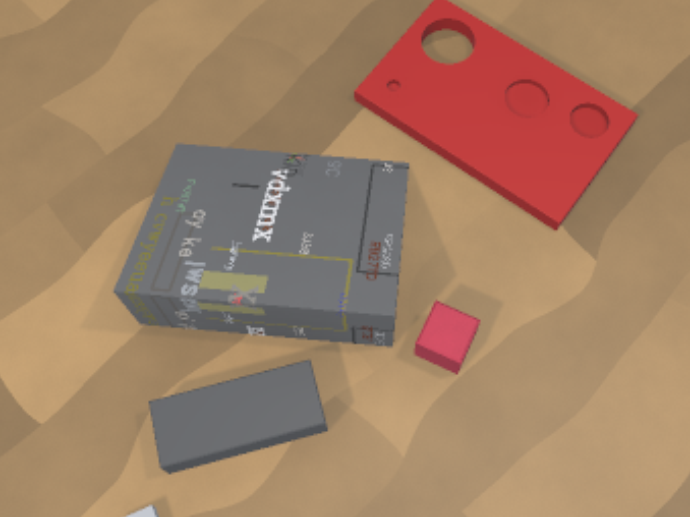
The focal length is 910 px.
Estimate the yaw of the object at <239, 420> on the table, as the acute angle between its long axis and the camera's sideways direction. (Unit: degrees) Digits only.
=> 14
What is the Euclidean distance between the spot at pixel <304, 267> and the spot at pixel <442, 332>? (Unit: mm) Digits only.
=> 82
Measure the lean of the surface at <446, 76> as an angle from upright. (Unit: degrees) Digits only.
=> 90
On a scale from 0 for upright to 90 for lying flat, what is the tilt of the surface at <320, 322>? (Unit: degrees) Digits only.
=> 0
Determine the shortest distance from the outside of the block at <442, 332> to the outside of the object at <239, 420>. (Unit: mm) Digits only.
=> 57
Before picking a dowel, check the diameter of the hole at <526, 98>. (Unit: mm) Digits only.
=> 28
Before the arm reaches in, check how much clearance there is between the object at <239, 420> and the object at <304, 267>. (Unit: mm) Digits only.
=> 17
